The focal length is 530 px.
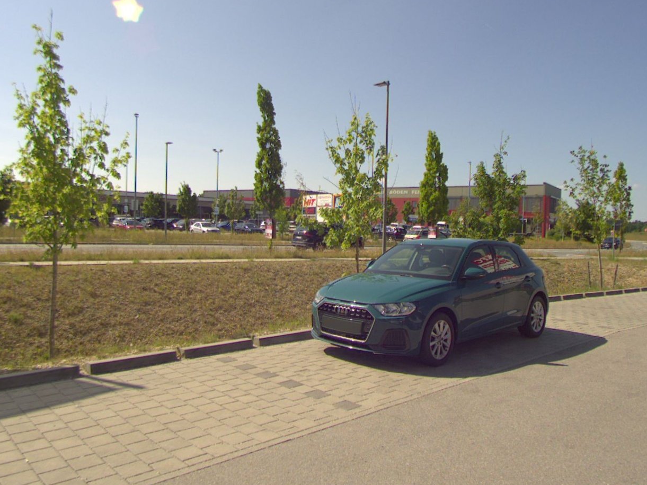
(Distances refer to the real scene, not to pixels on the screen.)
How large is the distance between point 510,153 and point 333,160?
26.3ft

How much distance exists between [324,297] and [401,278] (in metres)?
0.99

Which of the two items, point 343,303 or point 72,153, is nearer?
point 343,303

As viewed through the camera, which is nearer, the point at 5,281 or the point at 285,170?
the point at 5,281

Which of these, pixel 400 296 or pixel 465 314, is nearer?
pixel 400 296

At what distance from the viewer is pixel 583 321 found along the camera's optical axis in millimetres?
9008

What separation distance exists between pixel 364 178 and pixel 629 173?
3559 cm

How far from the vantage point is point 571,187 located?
2414cm

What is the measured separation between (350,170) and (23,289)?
8.69 metres

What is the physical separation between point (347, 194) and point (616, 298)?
683cm

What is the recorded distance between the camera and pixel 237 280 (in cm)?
1579

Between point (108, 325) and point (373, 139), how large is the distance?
821cm

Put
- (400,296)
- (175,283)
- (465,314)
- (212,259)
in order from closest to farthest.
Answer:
1. (400,296)
2. (465,314)
3. (175,283)
4. (212,259)

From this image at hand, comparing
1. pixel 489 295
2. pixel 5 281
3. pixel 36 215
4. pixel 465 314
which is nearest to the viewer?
pixel 465 314

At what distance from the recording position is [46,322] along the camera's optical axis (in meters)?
10.9

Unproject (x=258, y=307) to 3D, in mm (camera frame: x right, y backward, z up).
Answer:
(-1855, -14794, -1754)

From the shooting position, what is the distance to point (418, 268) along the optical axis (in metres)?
8.20

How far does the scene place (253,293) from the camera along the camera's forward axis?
611 inches

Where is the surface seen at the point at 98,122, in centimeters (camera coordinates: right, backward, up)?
(-415, -947, 214)

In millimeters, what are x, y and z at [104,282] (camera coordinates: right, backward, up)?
(-5595, -13123, -984)

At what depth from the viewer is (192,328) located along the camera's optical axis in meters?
12.9

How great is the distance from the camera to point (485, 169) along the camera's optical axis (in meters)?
18.7

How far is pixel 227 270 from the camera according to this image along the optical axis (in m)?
16.2
